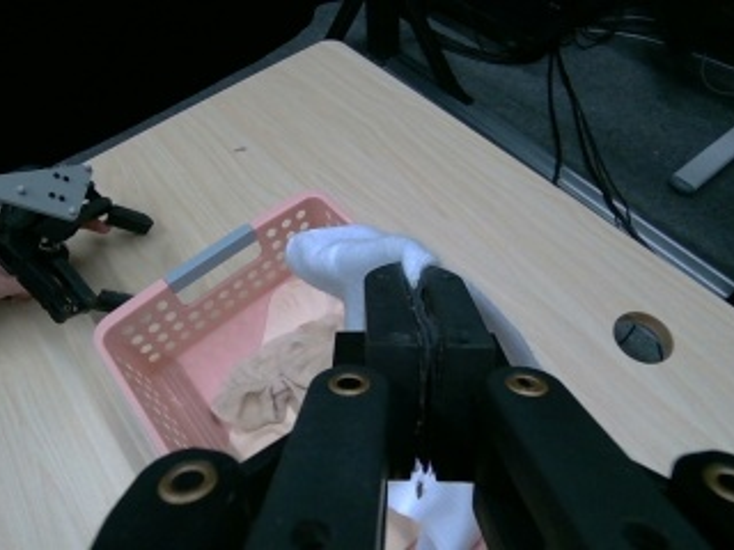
**What's the range from the camera to pixel (540, 422)? A rough figure will do. Use a full sentence.**
Pixel (540, 422) sits 6 cm from the camera.

**How far do you reckon pixel (514, 402) is from pixel (303, 431)? A rough figure will do. Use a full sentence.**
Measured in 3D, the distance from pixel (514, 402) to pixel (303, 431) is 3 cm.

**What depth would a depth sensor at the camera report for pixel (537, 223)? A rough figure will do. Use a full sentence.**
The distance between the lens and pixel (537, 223) is 50 cm.

**From the camera's point of view, is pixel (244, 193) more than 23 cm away? True or false?**
True

**Which is the more faraway one, pixel (42, 195) or pixel (514, 402)? Use a full sentence.**
Of pixel (42, 195) and pixel (514, 402), the more distant from the viewpoint is pixel (42, 195).

**Give me the range from the camera to pixel (175, 395). A rough figure will do. Use a full sentence.**
The depth of pixel (175, 395) is 41 cm.

